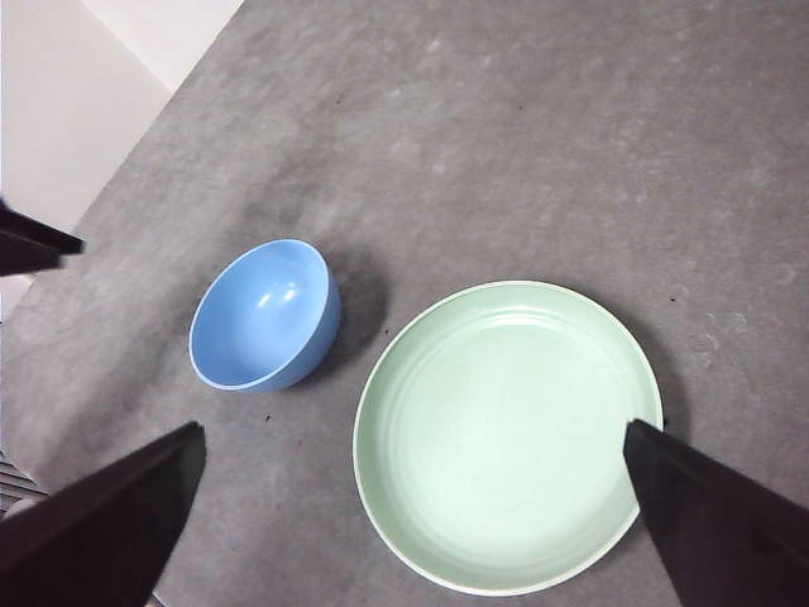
Tell me how far the end effector's fingertips are from the green plate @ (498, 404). Give it in mm. Close to 268mm.
Find the distance between the blue bowl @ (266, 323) and the camera. Give it in mm. Maybe 508mm.
What is the lateral distance, with direction, from the gripper tips to the blue bowl (mm)? Should be 133mm to the left.
